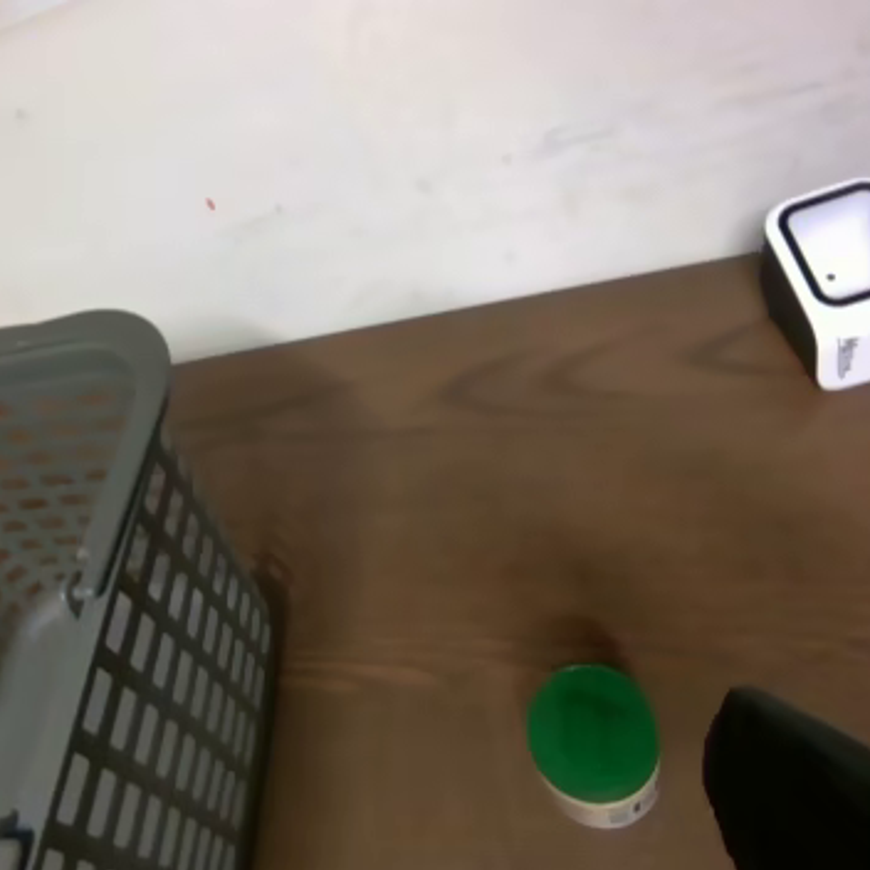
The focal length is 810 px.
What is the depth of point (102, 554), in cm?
32.6
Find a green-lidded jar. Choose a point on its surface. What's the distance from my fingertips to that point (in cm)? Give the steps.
Where the fingertips would meet: at (311, 730), depth ≈ 9.5 cm
Green-lidded jar: at (591, 742), depth ≈ 40.9 cm
Forward = object depth - fingertip depth = 40.9 - 9.5 = 31.4 cm
Right of the fingertips ≈ 14.0 cm
Down from the fingertips ≈ 11.8 cm
Total distance = sqrt(forward^2 + right^2 + down^2) = sqrt(31.4^2 + 14.0^2 + 11.8^2) = 36.3 cm
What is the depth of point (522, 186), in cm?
63.0
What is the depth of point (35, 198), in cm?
68.4
